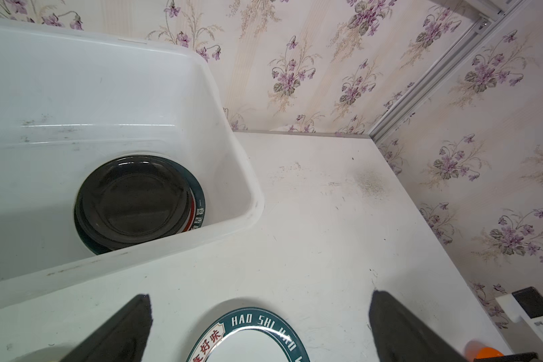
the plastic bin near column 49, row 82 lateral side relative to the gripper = left
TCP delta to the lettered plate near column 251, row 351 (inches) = left: 0.6, then down: 9.7, then forward: 4.3
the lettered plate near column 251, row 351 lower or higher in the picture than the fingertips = lower
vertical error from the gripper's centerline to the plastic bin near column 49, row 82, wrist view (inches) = up: 2.2
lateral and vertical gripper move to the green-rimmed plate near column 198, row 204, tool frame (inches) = left: 4.2, then down: 4.7
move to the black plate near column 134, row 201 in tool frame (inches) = left: 7.6, then down: 3.8, then forward: 8.9
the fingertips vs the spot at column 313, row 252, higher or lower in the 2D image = lower
